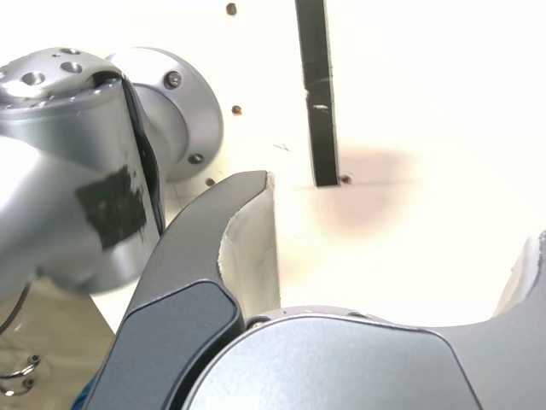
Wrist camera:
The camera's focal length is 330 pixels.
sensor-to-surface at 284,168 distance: 10.9 inches
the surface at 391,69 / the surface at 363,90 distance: 0.9 inches
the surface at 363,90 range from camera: 9.3 inches
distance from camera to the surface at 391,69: 8.9 inches
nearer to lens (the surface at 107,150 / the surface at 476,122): The surface at 107,150
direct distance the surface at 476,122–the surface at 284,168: 5.7 inches
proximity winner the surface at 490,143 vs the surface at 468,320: The surface at 490,143
